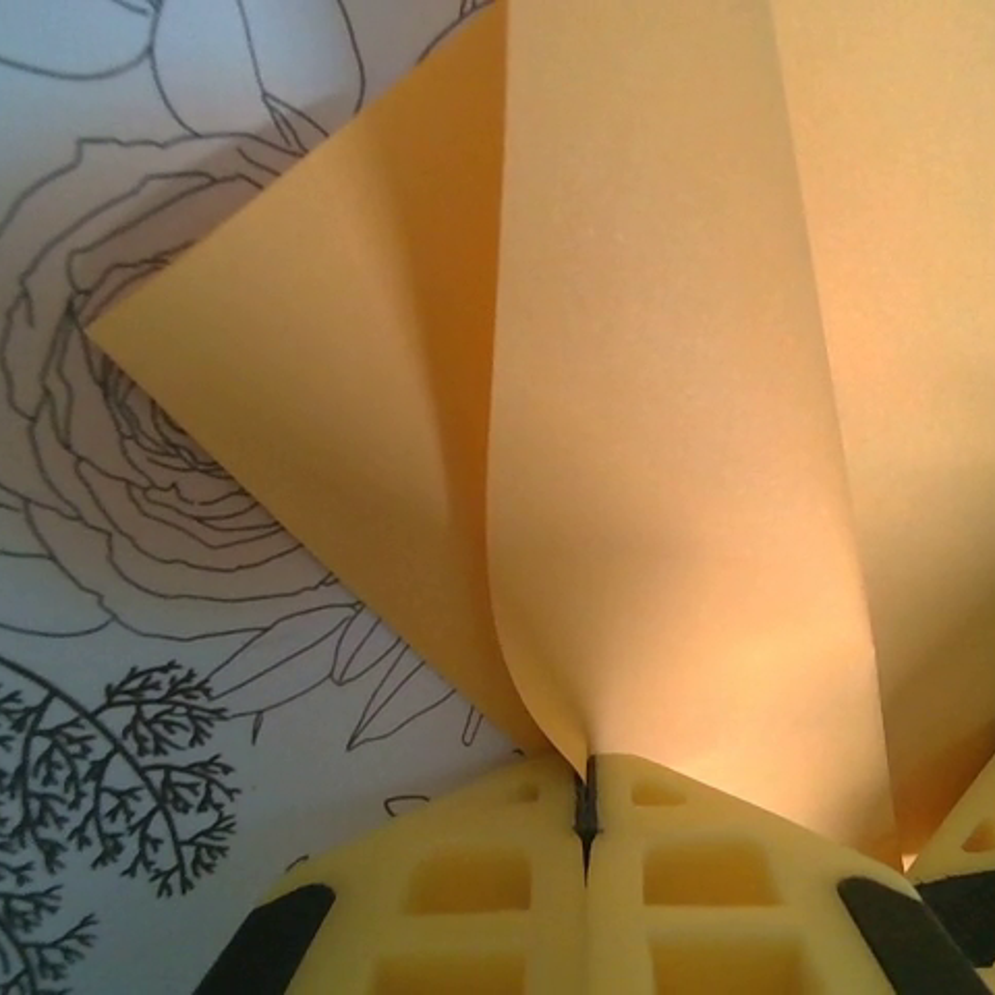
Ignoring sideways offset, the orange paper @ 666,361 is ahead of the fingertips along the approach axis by 0.9 cm.
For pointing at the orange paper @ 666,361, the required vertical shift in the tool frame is up.
